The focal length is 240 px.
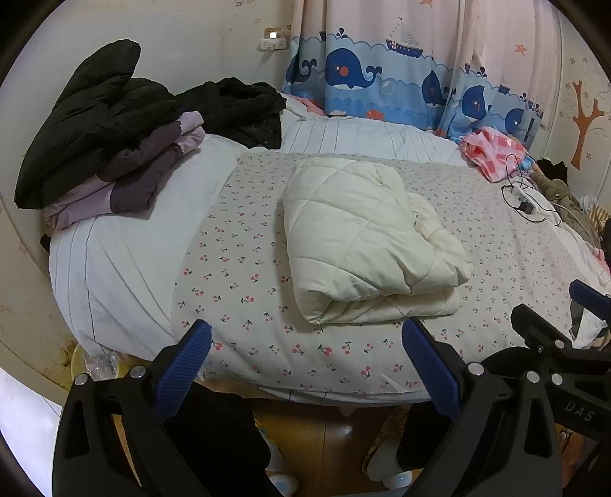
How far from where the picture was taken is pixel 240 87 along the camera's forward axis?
69.6cm

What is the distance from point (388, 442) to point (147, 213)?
2.327 ft

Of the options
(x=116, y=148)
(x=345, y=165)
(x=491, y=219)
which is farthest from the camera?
(x=491, y=219)

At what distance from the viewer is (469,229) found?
0.487 metres

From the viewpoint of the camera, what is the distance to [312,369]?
0.958 feet

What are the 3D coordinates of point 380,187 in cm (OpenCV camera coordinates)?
(12.0, -10.6, 34.9)

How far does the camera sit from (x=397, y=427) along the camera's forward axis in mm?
421

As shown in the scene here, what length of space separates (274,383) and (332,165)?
0.364 meters

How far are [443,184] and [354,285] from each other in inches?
24.19

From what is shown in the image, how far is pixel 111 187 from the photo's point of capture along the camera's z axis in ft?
0.893

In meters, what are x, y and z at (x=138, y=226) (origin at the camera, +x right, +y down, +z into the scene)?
(-0.272, -0.044, 0.311)

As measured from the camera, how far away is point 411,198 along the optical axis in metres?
0.437

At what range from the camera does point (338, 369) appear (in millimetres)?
288

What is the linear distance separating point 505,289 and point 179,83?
134.5 centimetres

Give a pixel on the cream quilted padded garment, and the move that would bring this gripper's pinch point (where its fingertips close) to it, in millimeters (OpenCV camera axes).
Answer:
(367,241), offset (71, -49, 131)

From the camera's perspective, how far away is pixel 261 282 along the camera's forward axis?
0.344 metres

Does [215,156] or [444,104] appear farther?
[444,104]

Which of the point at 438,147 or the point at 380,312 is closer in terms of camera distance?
the point at 380,312

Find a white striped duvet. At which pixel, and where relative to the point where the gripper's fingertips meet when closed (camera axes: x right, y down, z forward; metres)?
(126, 245), offset (-0.279, -0.048, 0.158)
